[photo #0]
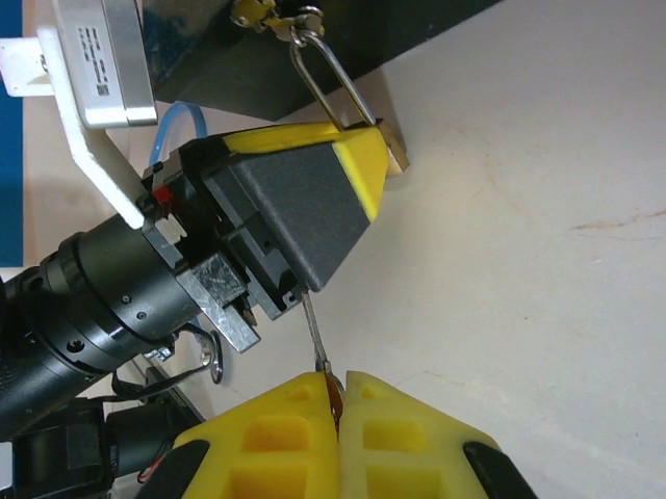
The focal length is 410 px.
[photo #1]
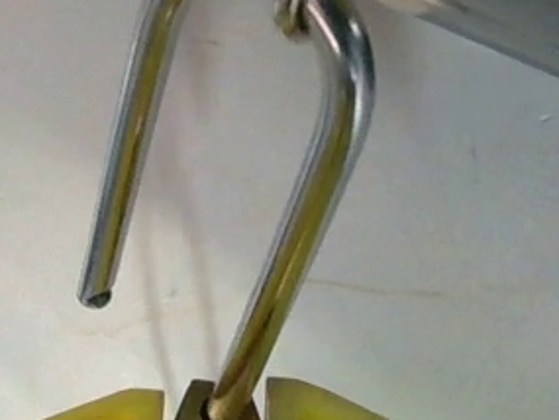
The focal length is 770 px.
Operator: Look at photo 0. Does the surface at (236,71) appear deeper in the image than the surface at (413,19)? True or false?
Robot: true
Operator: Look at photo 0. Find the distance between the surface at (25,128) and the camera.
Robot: about 57.4 centimeters
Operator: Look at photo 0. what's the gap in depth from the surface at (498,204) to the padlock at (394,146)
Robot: about 2.5 centimeters
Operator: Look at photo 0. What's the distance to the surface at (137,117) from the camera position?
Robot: about 12.2 centimeters
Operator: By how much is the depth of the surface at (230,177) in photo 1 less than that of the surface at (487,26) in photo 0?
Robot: 2.9 centimeters
